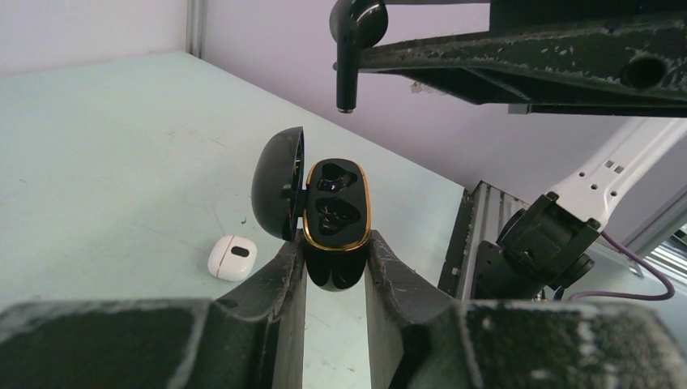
Looking at this photo, what's the depth of the surface at 410,53?
[1] 41cm
[2] 20cm
[3] 5cm
[4] 10cm

[4]

Looking at this photo, what's the depth of the surface at 211,17?
[1] 78cm
[2] 149cm
[3] 283cm

[1]

Looking at this photo, what's the depth of the surface at 241,207?
[1] 45cm
[2] 69cm

[1]

Looking at this photo, what's the depth of the surface at 44,223?
[1] 125cm
[2] 66cm
[3] 19cm
[4] 35cm

[4]

